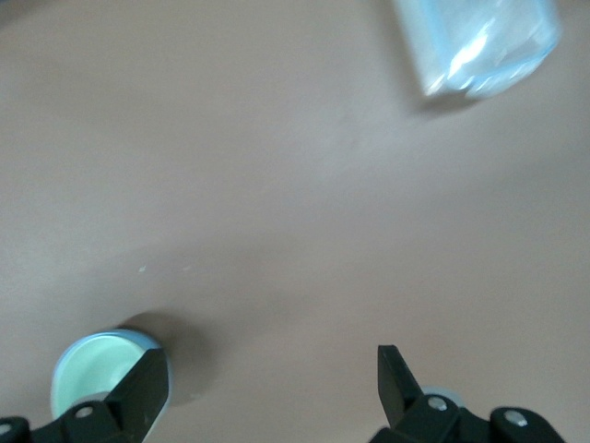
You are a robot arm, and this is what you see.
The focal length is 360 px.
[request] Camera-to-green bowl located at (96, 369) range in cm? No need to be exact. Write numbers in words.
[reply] forty-four centimetres
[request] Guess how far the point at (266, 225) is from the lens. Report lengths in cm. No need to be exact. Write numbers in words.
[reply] forty-seven centimetres
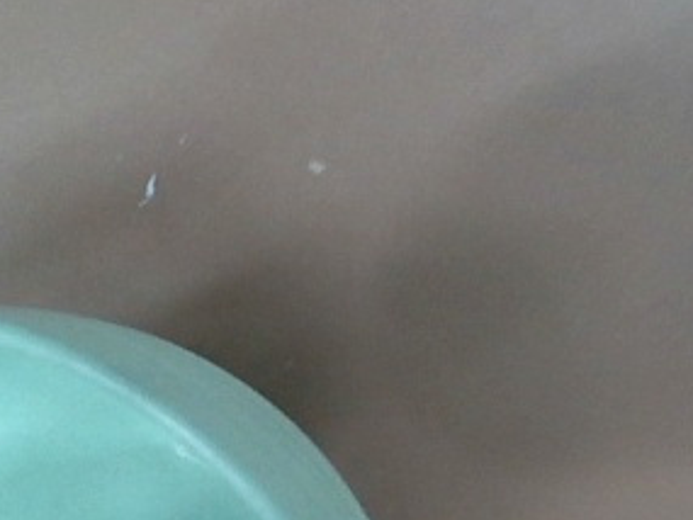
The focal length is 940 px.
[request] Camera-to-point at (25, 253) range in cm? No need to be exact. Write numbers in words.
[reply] thirty-four centimetres
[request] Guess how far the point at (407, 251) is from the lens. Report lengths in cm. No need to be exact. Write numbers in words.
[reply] thirty-two centimetres
